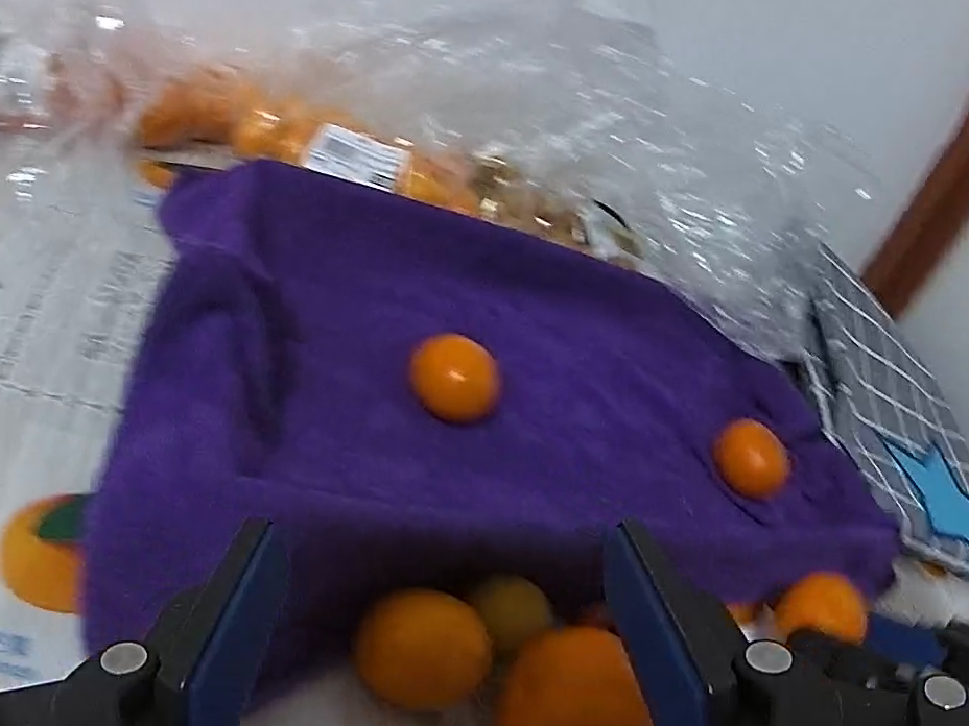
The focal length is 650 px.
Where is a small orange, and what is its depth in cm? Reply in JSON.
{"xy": [454, 374], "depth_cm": 24.0}
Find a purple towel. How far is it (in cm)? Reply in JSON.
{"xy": [268, 393], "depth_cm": 19.9}
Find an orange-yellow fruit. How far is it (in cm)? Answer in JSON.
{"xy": [419, 644], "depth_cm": 14.5}
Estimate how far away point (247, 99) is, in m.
0.376
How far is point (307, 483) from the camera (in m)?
0.194
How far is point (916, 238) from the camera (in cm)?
61.1
